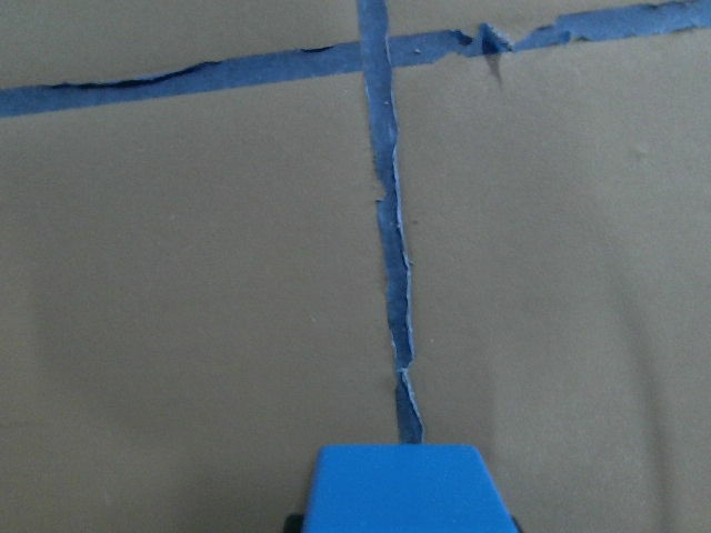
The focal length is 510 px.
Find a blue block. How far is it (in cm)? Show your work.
Position in the image: (403, 488)
Edge pixels: (312, 488), (496, 488)
Span in pixels = 496 − 312 = 184 px
Real span ≈ 4.7 cm
Distance from the camera = focal length × real span / span in pixels = 510 × 4.7 / 184 = 13.0 cm
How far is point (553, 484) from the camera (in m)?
0.170
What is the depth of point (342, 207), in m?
0.172
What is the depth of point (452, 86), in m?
0.168
